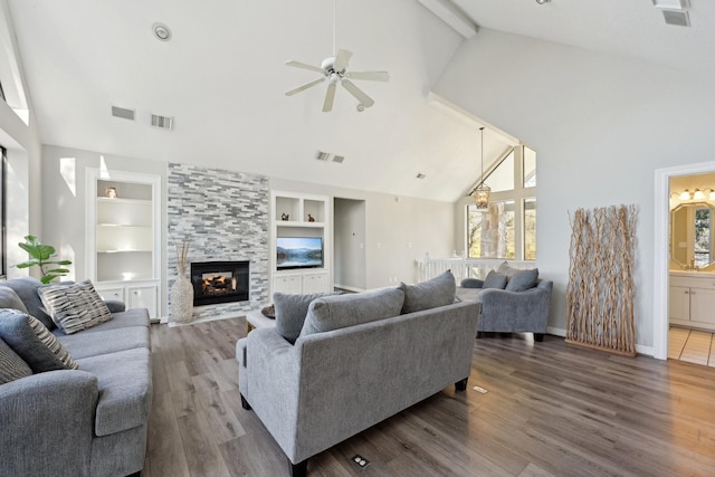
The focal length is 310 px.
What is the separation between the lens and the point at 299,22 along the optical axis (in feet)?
12.4

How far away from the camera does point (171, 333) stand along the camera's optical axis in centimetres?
433

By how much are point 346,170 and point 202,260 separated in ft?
10.7

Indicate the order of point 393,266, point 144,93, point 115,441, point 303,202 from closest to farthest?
point 115,441 < point 144,93 < point 303,202 < point 393,266

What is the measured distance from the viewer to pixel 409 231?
812 cm

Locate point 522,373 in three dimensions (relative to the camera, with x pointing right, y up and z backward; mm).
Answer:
(1599, -1312, -2971)

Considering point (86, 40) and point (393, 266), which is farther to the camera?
point (393, 266)

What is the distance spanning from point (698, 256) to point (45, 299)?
7.97 meters

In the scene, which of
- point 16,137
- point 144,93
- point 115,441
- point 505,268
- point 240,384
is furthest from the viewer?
point 505,268

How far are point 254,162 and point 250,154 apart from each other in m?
0.19

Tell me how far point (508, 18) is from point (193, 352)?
526 centimetres

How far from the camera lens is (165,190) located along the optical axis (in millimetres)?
4828

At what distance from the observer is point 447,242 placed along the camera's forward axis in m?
9.05

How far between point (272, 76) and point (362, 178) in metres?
3.04

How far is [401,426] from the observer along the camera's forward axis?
2.14 meters

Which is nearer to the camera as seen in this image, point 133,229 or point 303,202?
point 133,229

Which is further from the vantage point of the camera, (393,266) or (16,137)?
(393,266)

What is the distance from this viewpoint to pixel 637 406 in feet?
7.84

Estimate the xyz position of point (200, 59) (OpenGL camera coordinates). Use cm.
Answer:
(-193, 219, -376)

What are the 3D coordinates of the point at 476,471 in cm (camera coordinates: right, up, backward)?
(67, -131, -171)

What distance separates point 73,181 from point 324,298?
4.57m

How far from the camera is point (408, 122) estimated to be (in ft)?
19.1

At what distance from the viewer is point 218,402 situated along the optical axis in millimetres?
2477
